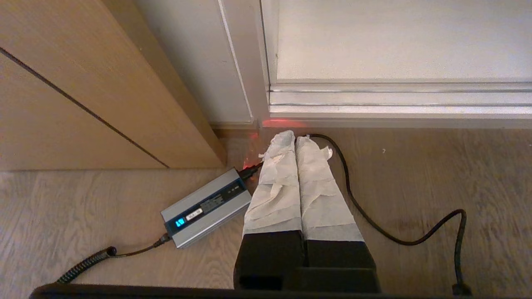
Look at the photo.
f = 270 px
> I'm curious how wide the small grey power box seen at 209,207 is. Give it in cm. Answer in JSON.
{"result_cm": 10.5}
> Estimate the distance between the camera and the small grey power box seen at 209,207. Give it in cm. Answer in JSON.
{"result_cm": 67.4}
> Give the true size of the small grey power box seen at 209,207 along its longest axis. Give it in cm. Answer in JSON.
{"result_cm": 22.0}
